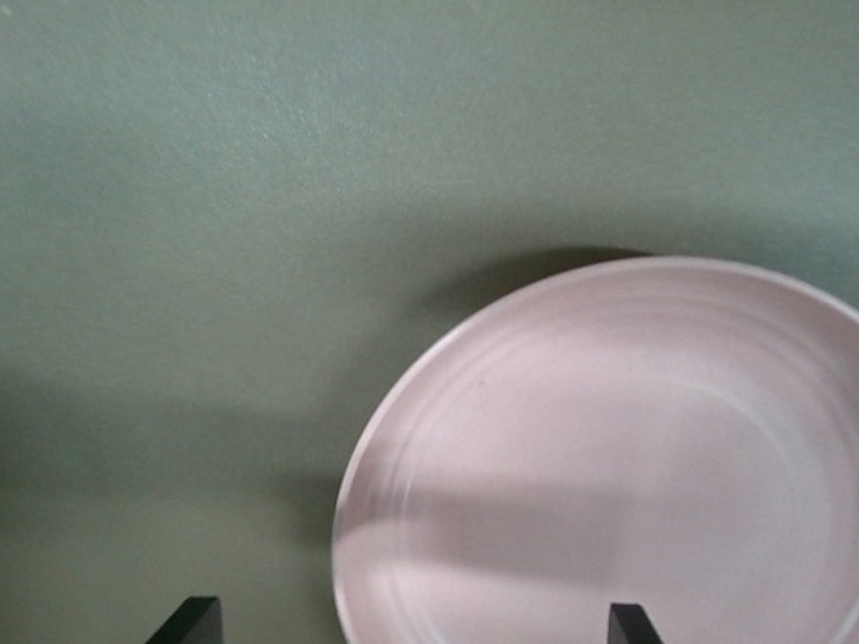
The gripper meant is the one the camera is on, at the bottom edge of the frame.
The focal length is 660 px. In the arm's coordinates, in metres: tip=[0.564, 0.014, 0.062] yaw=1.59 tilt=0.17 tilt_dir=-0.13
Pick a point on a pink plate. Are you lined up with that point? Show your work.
Pink plate: at (685, 438)
Going straight down, the gripper lands at: (432, 519)
Error right in the picture ≈ 0.087 m
Error up in the picture ≈ 0.029 m
Picture right, in the arm's axes = (cos(yaw), sin(yaw)) = (cos(1.59), sin(1.59)) = (-0.019, 1.000)
Picture up, in the arm's axes = (-sin(yaw), cos(yaw)) = (-1.000, -0.019)
Move = error right · picture right + error up · picture up = 0.087 · (-0.019, 1.000) + 0.029 · (-1.000, -0.019) = (-0.031, 0.086) m
New position = tip + move = (0.564, 0.014) + (-0.031, 0.086) = (0.533, 0.100) m
Length of the move = √((-0.031)² + 0.086²) = 0.091 m
Lined up (within 0.02 m)? 0.091 ≥ 0.02, so no
